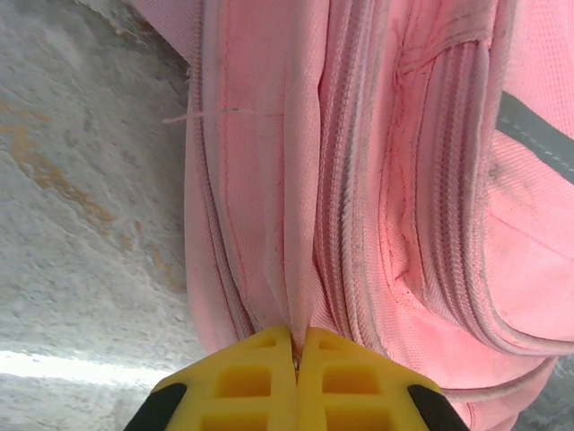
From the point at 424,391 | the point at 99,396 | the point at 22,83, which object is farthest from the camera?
the point at 99,396

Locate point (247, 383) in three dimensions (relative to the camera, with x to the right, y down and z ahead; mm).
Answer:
(-9, 35, 72)

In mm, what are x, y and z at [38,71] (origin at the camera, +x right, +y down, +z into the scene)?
(-105, -60, 144)

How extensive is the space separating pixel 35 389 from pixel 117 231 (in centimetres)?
7.7

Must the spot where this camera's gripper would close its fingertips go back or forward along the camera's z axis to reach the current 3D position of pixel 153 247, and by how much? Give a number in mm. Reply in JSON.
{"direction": "forward", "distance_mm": 82}

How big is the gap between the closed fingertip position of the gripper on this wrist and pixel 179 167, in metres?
0.119

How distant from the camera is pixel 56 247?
0.501ft

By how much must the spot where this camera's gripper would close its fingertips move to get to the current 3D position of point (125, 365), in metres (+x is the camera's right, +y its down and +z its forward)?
(-0.084, 0.039, 0.080)

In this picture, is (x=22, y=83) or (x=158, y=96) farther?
(x=158, y=96)

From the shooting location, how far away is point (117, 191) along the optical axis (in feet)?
0.538

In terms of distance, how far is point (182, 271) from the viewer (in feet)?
0.604

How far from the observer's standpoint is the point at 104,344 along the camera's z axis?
0.167 metres

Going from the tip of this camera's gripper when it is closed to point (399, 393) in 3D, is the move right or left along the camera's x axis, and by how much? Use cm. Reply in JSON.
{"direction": "right", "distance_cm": 1.7}

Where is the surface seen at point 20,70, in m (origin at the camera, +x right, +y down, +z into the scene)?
(-0.110, -0.059, 0.141)

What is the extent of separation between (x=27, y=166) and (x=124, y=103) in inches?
1.90

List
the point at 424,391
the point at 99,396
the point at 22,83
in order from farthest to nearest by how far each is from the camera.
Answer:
the point at 99,396, the point at 22,83, the point at 424,391

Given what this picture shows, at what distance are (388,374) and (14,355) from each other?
0.531 feet

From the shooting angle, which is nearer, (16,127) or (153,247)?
(16,127)

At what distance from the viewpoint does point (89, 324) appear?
0.163m

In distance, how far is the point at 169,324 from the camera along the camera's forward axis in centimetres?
18.3

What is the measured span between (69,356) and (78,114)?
10.9 centimetres

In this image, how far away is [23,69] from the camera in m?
0.141

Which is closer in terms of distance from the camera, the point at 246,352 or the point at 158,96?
the point at 246,352

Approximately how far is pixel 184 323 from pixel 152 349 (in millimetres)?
19

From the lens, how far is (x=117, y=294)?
16.8 centimetres

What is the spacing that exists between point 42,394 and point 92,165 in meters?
0.104

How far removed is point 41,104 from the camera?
0.145 m
